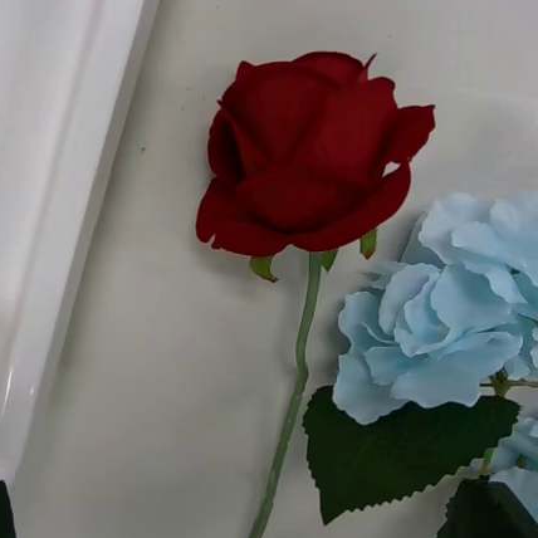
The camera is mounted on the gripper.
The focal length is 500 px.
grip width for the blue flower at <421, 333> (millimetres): 70
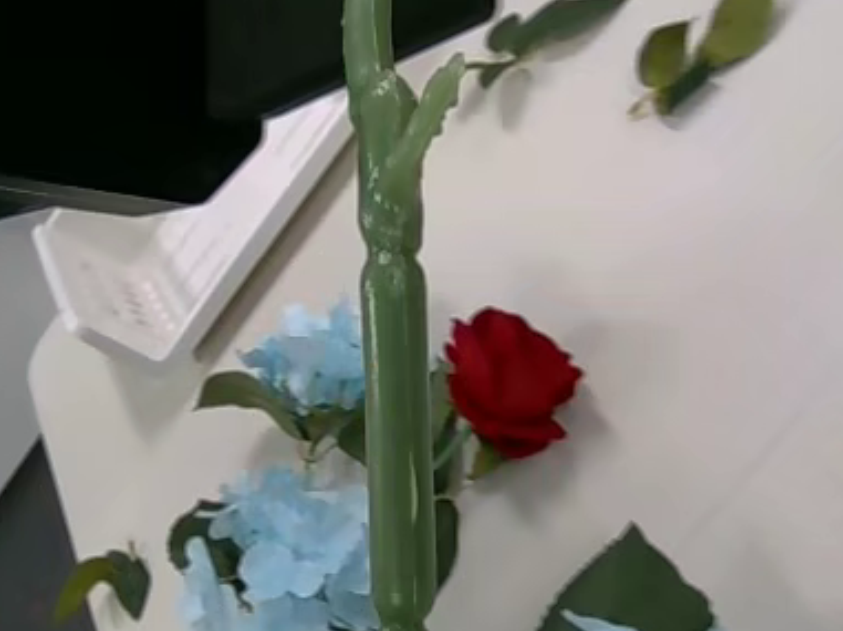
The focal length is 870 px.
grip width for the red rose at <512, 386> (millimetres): 73
